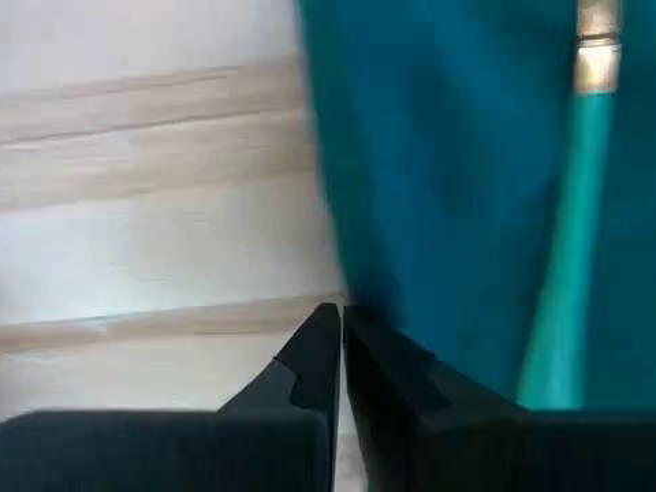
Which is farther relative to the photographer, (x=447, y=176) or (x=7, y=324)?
(x=7, y=324)

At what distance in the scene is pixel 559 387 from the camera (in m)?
0.117

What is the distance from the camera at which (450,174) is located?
0.339 feet

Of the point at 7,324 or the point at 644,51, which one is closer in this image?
the point at 644,51

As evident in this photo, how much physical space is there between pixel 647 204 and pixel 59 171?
14.5cm

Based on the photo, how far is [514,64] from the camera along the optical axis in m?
0.097

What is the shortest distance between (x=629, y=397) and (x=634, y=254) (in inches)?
1.57

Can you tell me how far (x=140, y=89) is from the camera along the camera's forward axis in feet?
0.353

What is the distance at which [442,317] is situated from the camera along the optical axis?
0.111 meters

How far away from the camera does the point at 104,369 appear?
127mm

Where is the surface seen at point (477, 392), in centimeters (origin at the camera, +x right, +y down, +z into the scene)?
(2.2, 2.1, 6.5)

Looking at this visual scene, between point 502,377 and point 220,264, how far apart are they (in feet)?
0.262

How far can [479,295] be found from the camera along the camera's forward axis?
4.36 inches

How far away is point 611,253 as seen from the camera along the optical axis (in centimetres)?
10.9

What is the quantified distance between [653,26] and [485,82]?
36 mm

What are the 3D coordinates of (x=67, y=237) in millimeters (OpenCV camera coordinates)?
(-72, -2, 118)
